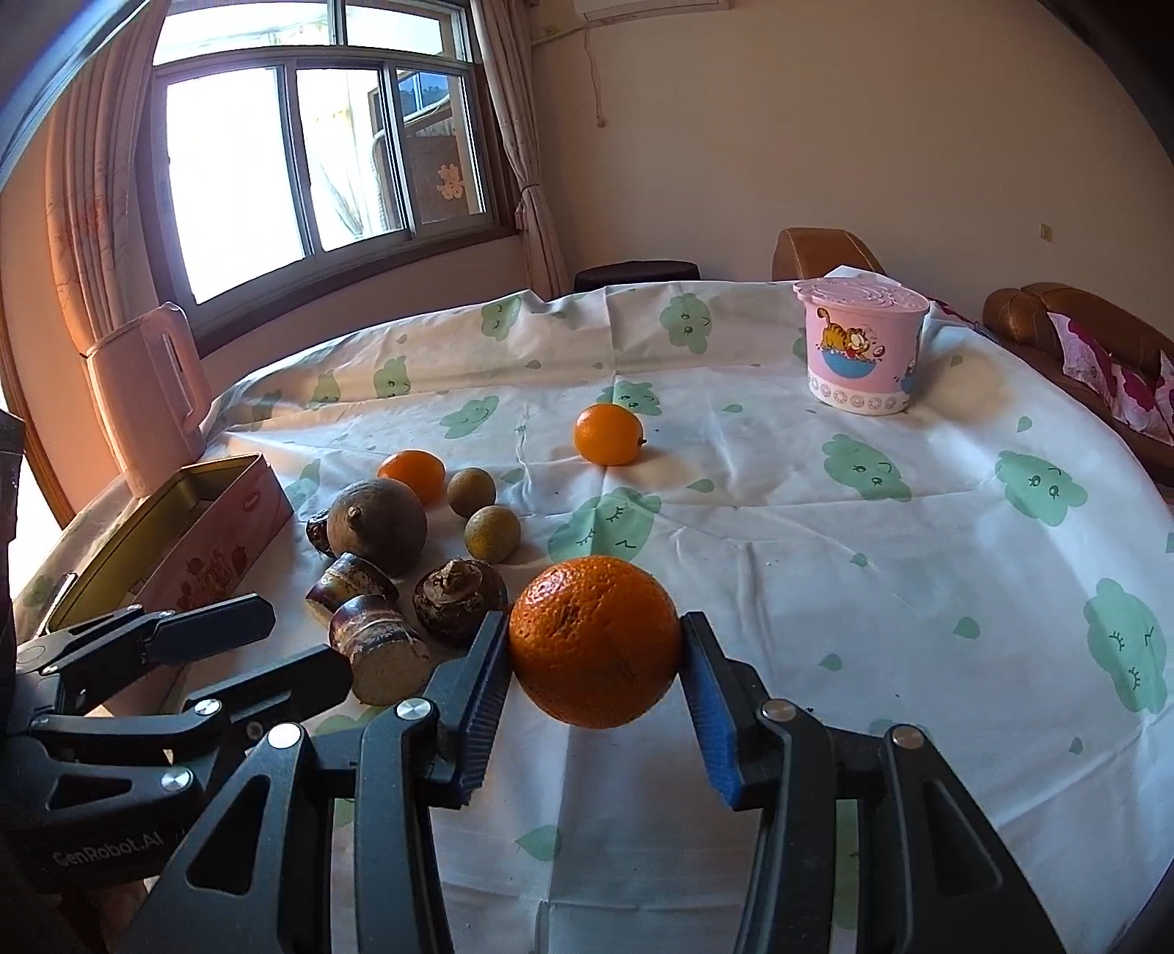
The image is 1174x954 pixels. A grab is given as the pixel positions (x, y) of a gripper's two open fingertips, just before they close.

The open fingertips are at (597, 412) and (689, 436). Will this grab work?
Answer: No

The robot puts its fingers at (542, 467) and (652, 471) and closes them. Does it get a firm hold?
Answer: No

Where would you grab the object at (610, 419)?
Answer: [[565, 433], [664, 460]]

